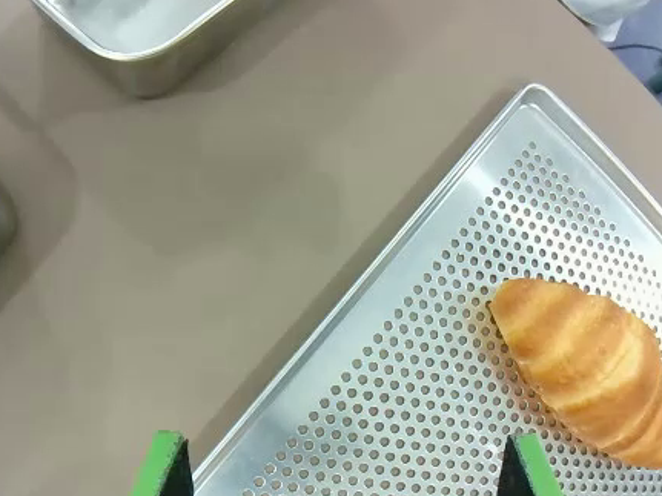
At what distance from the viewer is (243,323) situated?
0.259m

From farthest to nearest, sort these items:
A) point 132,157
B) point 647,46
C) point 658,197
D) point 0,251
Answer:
point 647,46 → point 658,197 → point 132,157 → point 0,251

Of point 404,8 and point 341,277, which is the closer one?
point 341,277

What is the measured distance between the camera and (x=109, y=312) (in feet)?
0.815

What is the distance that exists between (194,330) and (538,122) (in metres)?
0.226

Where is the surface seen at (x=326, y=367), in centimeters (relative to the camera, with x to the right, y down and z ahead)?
(-0.2, 5.7, 25.9)

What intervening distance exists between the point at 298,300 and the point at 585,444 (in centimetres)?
17.9

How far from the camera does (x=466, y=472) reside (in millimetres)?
261

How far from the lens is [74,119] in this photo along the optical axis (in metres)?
0.264

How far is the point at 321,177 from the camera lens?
28.0cm

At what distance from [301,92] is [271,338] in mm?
129

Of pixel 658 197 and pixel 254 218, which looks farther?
pixel 658 197

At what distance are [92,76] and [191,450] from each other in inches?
7.82

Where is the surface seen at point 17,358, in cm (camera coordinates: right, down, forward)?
(-15.2, 5.1, 23.5)

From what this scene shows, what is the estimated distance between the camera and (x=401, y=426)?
10.24 inches

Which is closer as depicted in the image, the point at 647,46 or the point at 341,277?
the point at 341,277

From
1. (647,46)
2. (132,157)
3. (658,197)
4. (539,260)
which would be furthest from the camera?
(647,46)

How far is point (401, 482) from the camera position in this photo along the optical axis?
254 mm

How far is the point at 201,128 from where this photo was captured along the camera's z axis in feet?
0.901

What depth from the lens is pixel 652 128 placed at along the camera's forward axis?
1.084 feet

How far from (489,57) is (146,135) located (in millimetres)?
202

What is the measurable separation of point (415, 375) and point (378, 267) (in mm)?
56

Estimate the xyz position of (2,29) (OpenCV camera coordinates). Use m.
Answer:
(-0.190, -0.128, 0.266)
